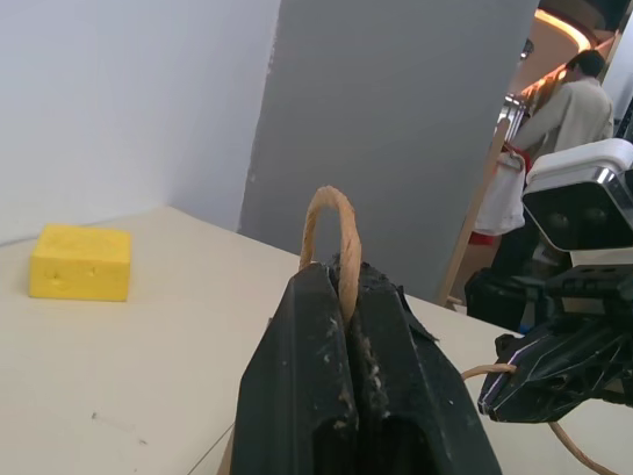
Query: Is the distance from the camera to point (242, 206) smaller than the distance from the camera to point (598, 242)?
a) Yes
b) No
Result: b
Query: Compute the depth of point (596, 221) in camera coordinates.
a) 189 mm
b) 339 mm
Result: a
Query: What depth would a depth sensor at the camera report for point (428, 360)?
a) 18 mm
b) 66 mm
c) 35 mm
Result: b
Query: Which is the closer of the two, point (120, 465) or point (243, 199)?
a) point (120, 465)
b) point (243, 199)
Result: a
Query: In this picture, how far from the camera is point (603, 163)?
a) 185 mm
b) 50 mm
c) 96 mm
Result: a
